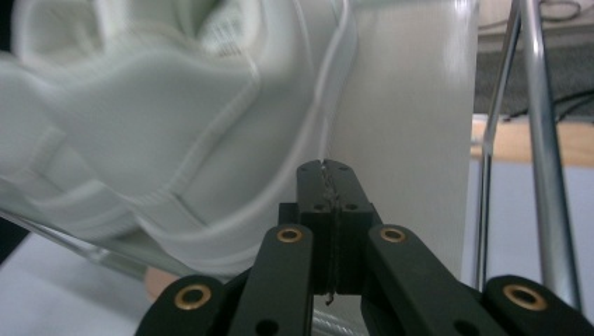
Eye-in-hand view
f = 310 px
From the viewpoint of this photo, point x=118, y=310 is 0.366 metres away.
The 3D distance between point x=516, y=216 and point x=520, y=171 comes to 0.054 metres.
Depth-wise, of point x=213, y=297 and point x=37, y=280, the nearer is point x=213, y=297.
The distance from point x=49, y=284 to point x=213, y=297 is 0.517 metres.
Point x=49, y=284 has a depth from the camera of 0.426 metres.
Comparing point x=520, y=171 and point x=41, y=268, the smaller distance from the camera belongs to point x=520, y=171.
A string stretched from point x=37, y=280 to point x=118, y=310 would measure 0.177 metres.
